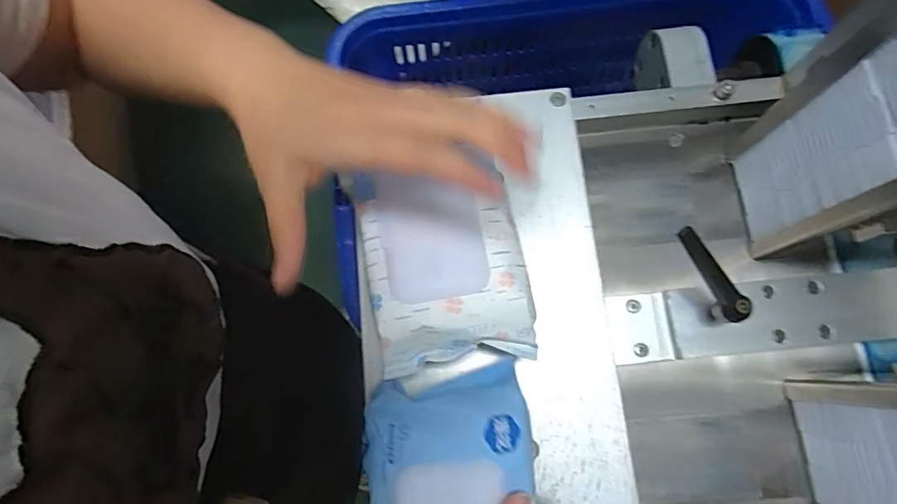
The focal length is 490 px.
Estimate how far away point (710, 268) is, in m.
0.321
